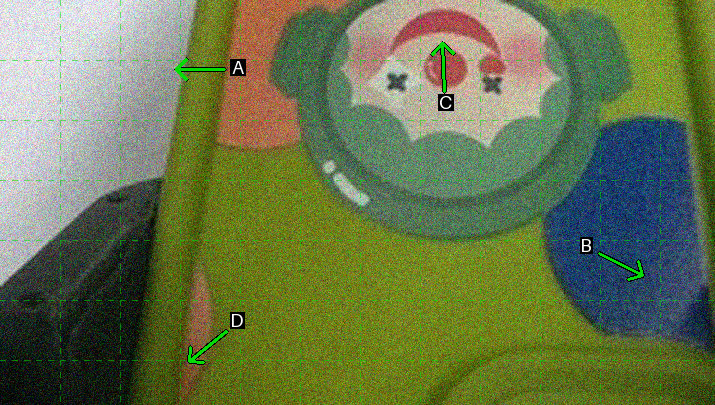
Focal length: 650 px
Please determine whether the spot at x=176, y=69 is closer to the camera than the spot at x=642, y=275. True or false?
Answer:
False
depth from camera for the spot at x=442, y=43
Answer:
Roughly 8.1 centimetres
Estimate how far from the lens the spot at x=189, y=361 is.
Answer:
Roughly 7.3 centimetres
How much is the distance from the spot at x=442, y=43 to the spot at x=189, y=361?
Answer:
Roughly 4.8 centimetres
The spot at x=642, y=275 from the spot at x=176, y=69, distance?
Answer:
Roughly 14.5 centimetres
